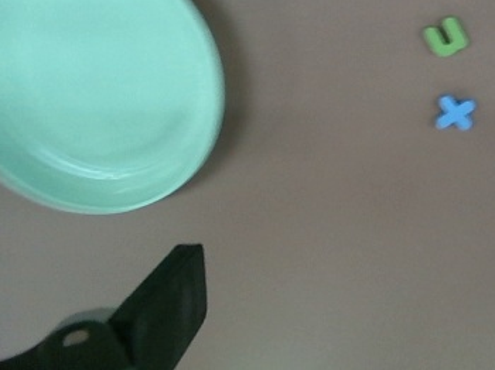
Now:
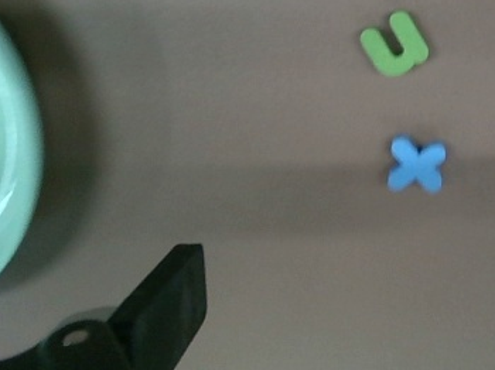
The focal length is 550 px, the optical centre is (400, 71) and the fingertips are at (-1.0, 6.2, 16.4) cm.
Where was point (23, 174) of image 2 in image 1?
[208, 116]
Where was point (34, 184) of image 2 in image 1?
[215, 122]
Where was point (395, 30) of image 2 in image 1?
[446, 28]
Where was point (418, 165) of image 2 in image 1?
[456, 113]
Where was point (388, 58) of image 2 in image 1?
[440, 45]
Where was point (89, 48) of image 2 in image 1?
[247, 32]
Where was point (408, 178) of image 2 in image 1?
[449, 122]
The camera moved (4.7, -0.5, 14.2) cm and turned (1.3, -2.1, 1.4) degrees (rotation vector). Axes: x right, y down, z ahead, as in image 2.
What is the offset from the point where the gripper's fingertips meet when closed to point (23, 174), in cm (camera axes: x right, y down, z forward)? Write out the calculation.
Same point in image 1: (208, 116)
Lens distortion: small
Corrected for the turn = (208, 116) rotated by (-1.3, 2.1, -1.4) degrees = (231, 132)
Parallax in x = 231 − 23 = 208 px
Pixels from centre = 231 − 400 = -169 px
Depth = (focal length × move right − pixels from centre × move ahead) / parallax = (550 × 4.7 − (-169) × 14.2) / 208 = (2585 − (-2399.8)) / 208 = 4984.8 / 208 = 24.0 cm
Right of the camera ≈ -16.7 cm
Down from the camera ≈ 4.6 cm
From the fingertips = (right, down, depth) − fingertips = (-16.7, 4.6, 24.0) − (-1.0, 6.2, 16.4) = (-15.7, -1.6, 7.6) cm
If I closed now, would that point be between the fingertips? no
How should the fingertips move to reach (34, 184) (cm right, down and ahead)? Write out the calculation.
Same point in image 1: (215, 122)
Lens distortion: small
Corrected for the turn = (215, 122) rotated by (-1.3, 2.1, -1.4) degrees = (238, 138)
Parallax in x = 238 − 34 = 204 px
Pixels from centre = 238 − 400 = -162 px
Depth = (focal length × move right − pixels from centre × move ahead) / parallax = (550 × 4.7 − (-162) × 14.2) / 204 = (2585 − (-2300.4)) / 204 = 4885.4 / 204 = 23.9 cm
Right of the camera ≈ -16.1 cm
Down from the camera ≈ 5.0 cm
From the fingertips = (right, down, depth) − fingertips = (-16.1, 5.0, 23.9) − (-1.0, 6.2, 16.4) = (-15.1, -1.2, 7.5) cm
If I closed now, would that point be between the fingertips? no
